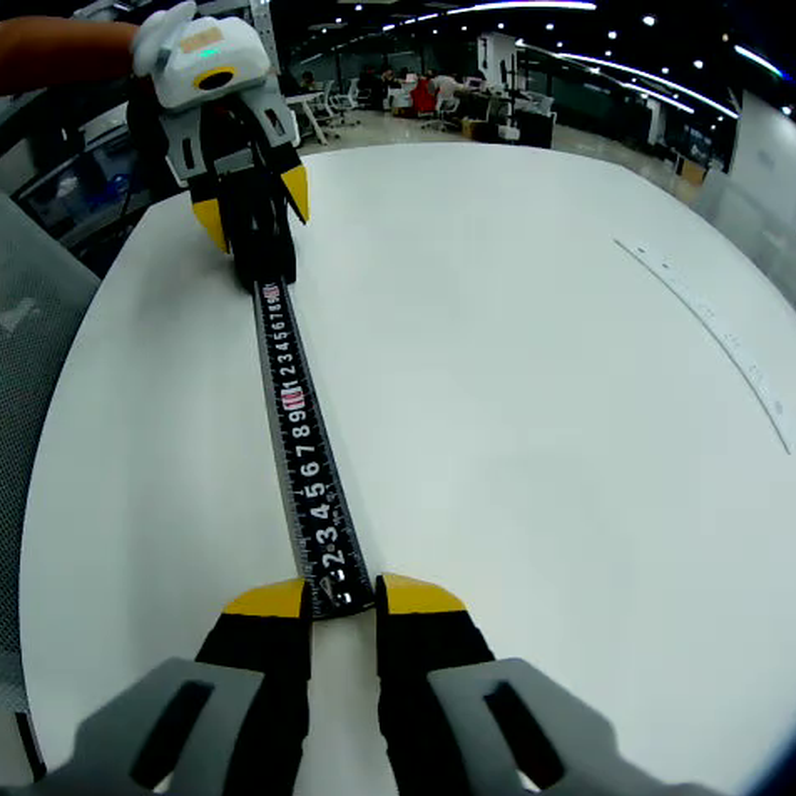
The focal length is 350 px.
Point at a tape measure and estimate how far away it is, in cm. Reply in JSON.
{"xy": [328, 556], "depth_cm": 12.7}
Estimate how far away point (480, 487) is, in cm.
14.9
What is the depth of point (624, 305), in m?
0.215
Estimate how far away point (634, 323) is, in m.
0.203
